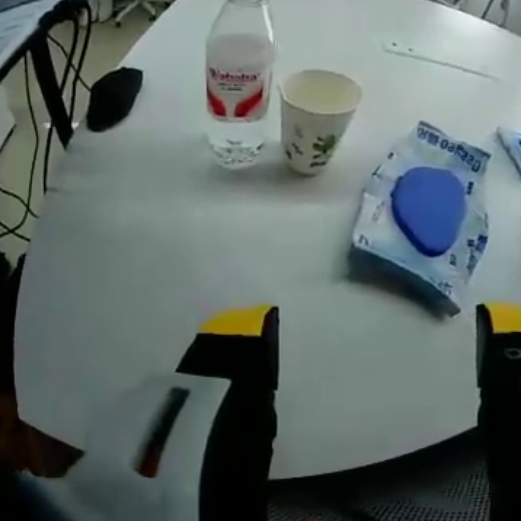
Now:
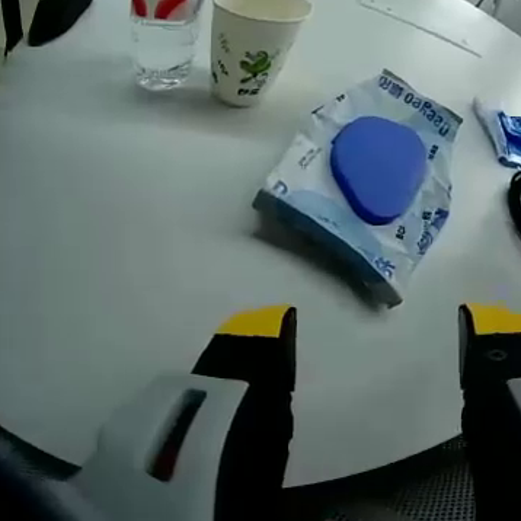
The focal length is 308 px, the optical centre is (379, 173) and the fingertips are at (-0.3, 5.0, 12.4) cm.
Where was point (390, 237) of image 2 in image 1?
[446, 265]
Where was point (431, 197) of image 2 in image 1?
[472, 226]
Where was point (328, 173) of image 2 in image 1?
[393, 222]
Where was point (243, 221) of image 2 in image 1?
[335, 269]
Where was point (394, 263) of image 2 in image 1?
[451, 283]
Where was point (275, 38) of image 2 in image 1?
[341, 125]
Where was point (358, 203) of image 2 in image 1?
[419, 241]
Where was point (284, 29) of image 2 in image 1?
[347, 117]
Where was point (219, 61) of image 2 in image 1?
[292, 144]
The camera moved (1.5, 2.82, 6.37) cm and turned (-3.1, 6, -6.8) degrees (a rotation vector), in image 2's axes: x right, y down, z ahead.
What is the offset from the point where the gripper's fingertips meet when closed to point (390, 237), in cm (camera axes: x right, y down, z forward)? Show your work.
Same point in image 1: (446, 265)
Lens distortion: too large to triangulate
Estimated depth: about 20.4 cm
Right of the camera = (x - centre x) * depth / focal length = (390 - 379) * 20.4 / 308 = 0.7 cm
Down from the camera = (y - centre y) * depth / focal length = (237 - 173) * 20.4 / 308 = 4.2 cm
From the fingertips = (right, down, depth) - fingertips = (0.7, 4.2, 20.4) - (-0.3, 5.0, 12.4) = (1.0, -0.8, 8.0) cm
If I closed now, would that point be between the fingertips? no
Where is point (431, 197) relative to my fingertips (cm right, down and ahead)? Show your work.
Same point in image 1: (472, 226)
Lens distortion: too large to triangulate
Estimated depth: about 25.0 cm
Right of the camera = (x - centre x) * depth / focal length = (431 - 379) * 25.0 / 308 = 4.2 cm
Down from the camera = (y - centre y) * depth / focal length = (197 - 173) * 25.0 / 308 = 1.9 cm
From the fingertips = (right, down, depth) - fingertips = (4.2, 1.9, 25.0) - (-0.3, 5.0, 12.4) = (4.5, -3.1, 12.6) cm
If I closed now, would that point be between the fingertips? no
